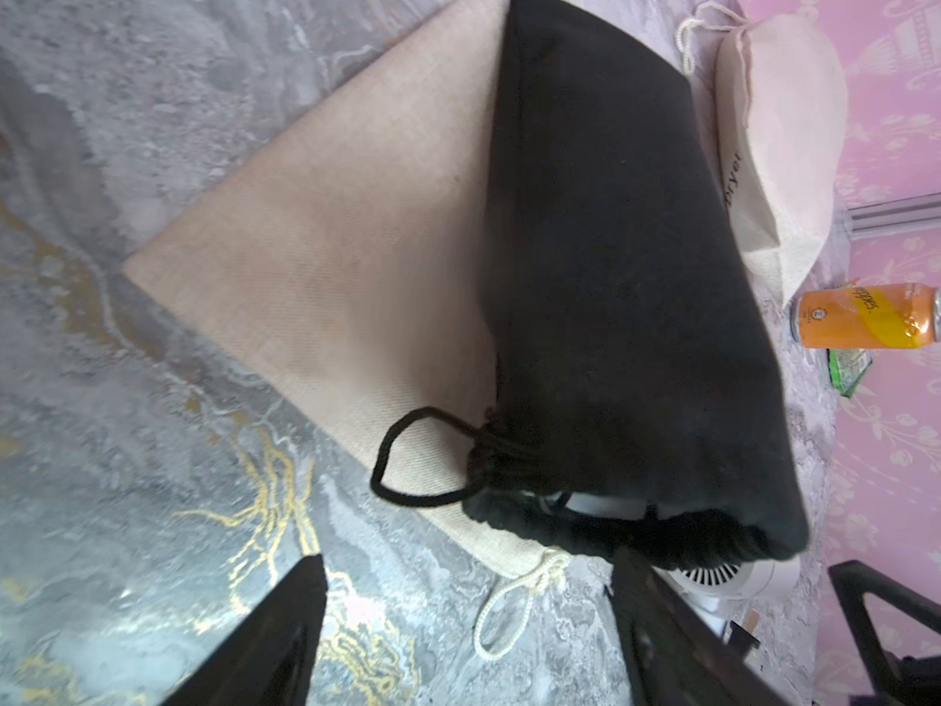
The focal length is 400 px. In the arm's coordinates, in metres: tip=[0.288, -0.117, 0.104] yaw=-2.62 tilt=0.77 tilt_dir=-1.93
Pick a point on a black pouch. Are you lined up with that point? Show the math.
Black pouch: at (638, 413)
Spot straight below the gripper: (342, 472)
Error right in the image ~ 0.044 m
Error up in the image ~ 0.033 m
Image right, in the arm's axes = (cos(yaw), sin(yaw)) = (cos(-2.62), sin(-2.62)) = (-0.867, -0.498)
Image up, in the arm's axes = (-sin(yaw), cos(yaw)) = (0.498, -0.867)
Move = error right * image right + error up * image up = 0.044 * (-0.867, -0.498) + 0.033 * (0.498, -0.867) = (-0.022, -0.051) m
New position = tip + move = (0.288, -0.117) + (-0.022, -0.051) = (0.266, -0.168) m
Distance to move = sqrt((-0.022)**2 + (-0.051)**2) = 0.056 m
Lined up (within 0.02 m)? 0.056 >= 0.02, so no
